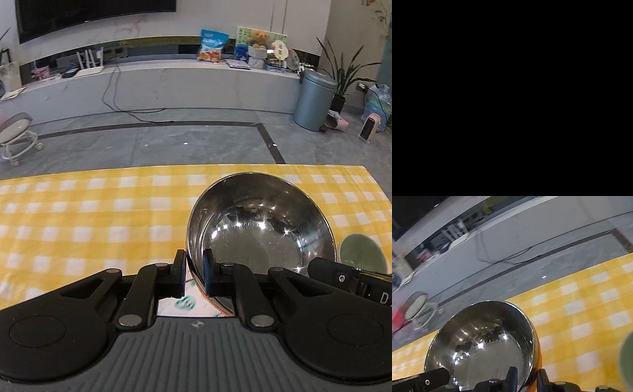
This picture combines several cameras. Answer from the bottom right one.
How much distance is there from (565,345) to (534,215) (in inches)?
51.85

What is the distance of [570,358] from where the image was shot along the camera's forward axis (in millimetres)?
273

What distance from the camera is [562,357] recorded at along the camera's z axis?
0.925ft

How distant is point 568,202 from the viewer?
1.337m

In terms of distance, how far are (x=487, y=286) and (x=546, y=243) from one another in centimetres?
55.5

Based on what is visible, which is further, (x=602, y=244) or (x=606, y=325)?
(x=602, y=244)

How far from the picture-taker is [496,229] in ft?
4.956

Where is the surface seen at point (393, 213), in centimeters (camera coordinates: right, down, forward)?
(-110.9, -79.9, 153.8)

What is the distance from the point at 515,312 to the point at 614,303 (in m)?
0.205

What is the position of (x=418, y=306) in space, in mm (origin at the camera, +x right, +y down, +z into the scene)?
(-754, 78, 1484)

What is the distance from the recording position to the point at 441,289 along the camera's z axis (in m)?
1.874

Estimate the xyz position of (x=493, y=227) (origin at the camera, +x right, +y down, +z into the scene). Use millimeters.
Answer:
(-153, -520, 1495)

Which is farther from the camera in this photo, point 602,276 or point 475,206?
point 475,206

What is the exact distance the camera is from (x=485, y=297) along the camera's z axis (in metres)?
1.388

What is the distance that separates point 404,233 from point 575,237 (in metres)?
1.546

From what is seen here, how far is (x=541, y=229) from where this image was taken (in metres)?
1.487

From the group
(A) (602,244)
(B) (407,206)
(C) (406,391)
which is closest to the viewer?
(C) (406,391)

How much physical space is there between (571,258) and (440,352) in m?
1.139

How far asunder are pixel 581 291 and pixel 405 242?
2.013 metres

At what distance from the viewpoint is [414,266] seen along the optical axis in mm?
2016

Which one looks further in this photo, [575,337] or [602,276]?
[602,276]

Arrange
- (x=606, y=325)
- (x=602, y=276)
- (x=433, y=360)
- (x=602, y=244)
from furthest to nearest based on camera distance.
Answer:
(x=602, y=244) > (x=602, y=276) > (x=606, y=325) > (x=433, y=360)

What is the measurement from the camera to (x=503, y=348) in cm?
19.1
